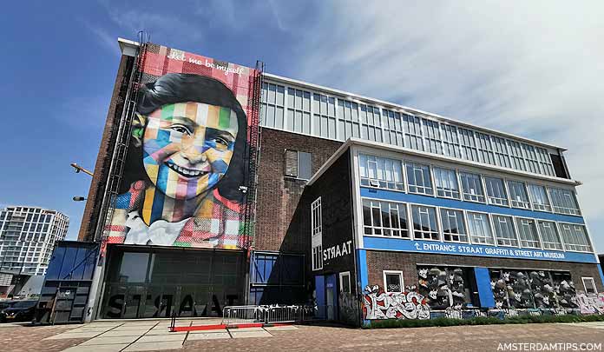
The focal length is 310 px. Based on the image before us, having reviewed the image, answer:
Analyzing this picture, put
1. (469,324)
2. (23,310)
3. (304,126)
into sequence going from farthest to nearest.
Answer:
(304,126) > (23,310) > (469,324)

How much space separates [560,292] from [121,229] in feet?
118

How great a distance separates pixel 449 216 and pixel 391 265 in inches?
280

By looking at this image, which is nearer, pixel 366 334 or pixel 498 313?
pixel 366 334

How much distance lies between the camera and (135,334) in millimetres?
16266

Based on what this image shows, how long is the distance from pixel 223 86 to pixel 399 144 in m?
21.0

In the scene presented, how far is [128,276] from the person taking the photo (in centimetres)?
2623

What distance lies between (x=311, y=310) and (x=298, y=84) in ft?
76.6

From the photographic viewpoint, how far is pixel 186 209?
1049 inches

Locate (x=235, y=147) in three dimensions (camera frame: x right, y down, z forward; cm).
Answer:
(-643, -277, 3003)

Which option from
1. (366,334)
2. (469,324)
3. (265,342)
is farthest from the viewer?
(469,324)

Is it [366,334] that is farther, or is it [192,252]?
[192,252]

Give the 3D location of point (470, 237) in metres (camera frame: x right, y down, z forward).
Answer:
(12.97, 4.73, 23.81)

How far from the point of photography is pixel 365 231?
20672 mm

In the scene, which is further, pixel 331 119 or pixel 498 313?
pixel 331 119

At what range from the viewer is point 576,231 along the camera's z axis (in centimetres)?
2947

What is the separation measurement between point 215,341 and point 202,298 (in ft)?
48.7

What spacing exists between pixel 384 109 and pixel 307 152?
12.4 meters

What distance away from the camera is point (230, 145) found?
1176 inches

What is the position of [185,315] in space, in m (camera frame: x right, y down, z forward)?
(-9.93, 11.82, 26.38)

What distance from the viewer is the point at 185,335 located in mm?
15641

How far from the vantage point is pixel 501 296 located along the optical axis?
74.6 ft

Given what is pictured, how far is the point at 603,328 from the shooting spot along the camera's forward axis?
18.4 metres
